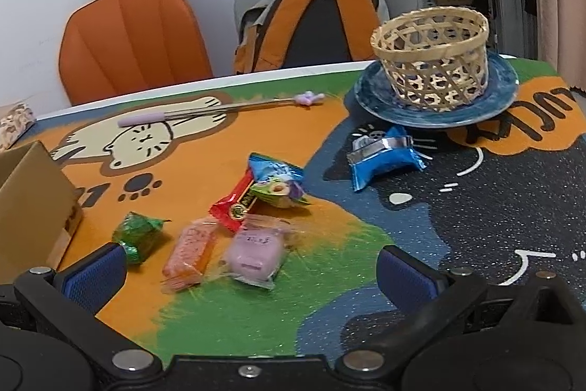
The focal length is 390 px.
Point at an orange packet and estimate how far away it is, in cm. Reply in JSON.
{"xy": [191, 253], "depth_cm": 28.1}
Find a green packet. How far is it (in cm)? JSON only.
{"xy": [140, 234], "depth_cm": 30.5}
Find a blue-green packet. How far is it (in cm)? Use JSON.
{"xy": [275, 182], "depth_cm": 29.9}
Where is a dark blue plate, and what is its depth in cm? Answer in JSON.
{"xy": [496, 100], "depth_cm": 28.4}
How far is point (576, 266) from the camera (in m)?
0.174
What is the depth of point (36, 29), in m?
1.050
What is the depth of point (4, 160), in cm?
37.1
